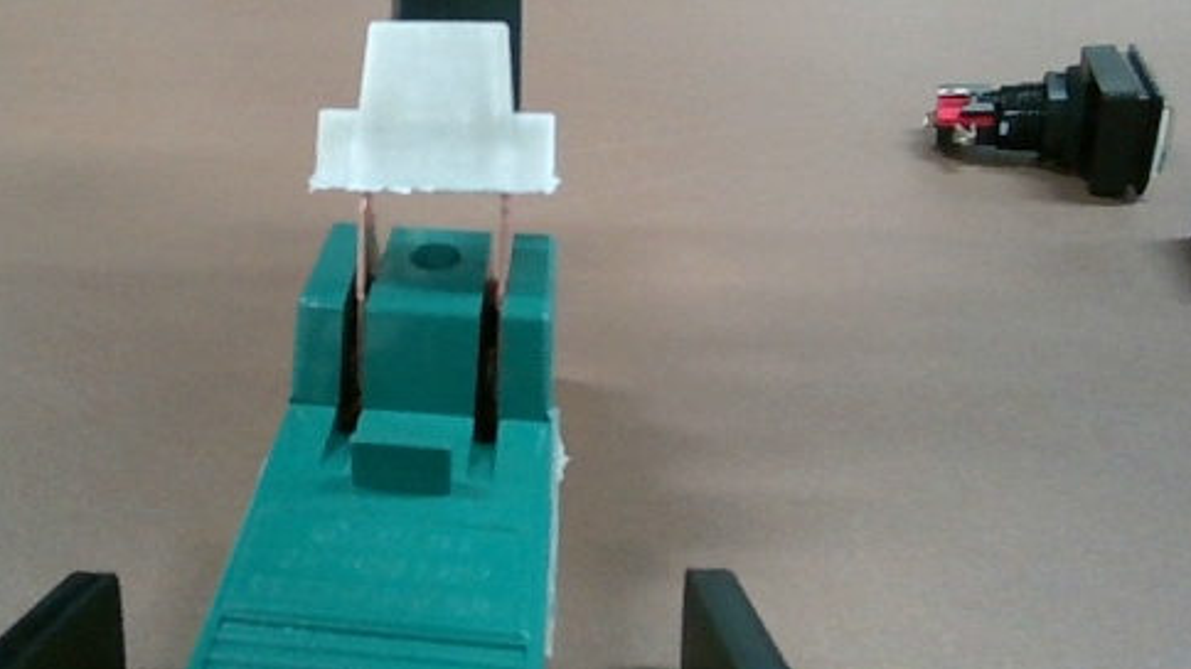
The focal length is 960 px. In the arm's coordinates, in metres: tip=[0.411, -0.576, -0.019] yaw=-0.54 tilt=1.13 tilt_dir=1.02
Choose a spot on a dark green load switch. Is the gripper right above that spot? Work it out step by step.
Dark green load switch: at (404, 623)
Spot straight below the gripper: (398, 624)
Offset right in the picture ≈ 0.003 m
Offset up in the picture ≈ -0.030 m
Picture right, in the arm's axes = (cos(yaw), sin(yaw)) = (cos(-0.54), sin(-0.54)) = (0.858, -0.514)
Picture up, in the arm's axes = (-sin(yaw), cos(yaw)) = (0.514, 0.858)
Move = offset right × picture right + offset up × picture up = 0.003 × (0.858, -0.514) + (-0.030) × (0.514, 0.858) = (-0.013, -0.027) m
Goal = tip + move = (0.411, -0.576) + (-0.013, -0.027) = (0.398, -0.603) m
Length of the move = √((-0.013)² + (-0.027)²) = 0.030 m
Lined up (within 0.02 m)? 0.030 ≥ 0.02, so no
